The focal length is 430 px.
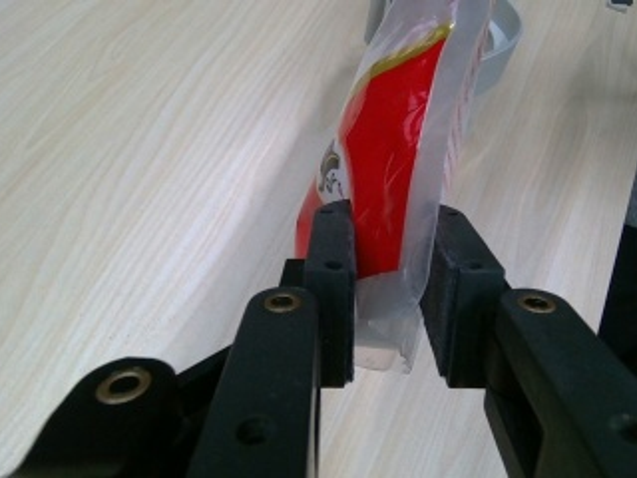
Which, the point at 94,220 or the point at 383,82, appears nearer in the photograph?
the point at 383,82

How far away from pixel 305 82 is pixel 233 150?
0.282ft

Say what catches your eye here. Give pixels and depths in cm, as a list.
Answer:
- pouch [395, 180]: 10.1 cm

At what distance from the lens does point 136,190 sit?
32.5 centimetres

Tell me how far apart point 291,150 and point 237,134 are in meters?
0.044

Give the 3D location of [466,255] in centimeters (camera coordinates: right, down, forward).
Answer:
(3.1, 0.3, 8.6)

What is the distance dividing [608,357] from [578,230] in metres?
0.292

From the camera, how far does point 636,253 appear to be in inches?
14.51

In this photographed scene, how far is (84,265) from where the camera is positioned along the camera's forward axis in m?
0.304

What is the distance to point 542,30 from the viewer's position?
0.384m

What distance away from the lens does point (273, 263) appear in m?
0.302

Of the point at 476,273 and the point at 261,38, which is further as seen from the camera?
the point at 261,38

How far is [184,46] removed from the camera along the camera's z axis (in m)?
0.378

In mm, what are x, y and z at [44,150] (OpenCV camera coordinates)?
(-202, -66, 340)

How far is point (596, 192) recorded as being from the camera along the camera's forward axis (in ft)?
1.049

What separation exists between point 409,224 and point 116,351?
0.808 ft

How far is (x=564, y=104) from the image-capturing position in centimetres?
35.2

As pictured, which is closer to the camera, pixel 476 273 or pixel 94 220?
pixel 476 273
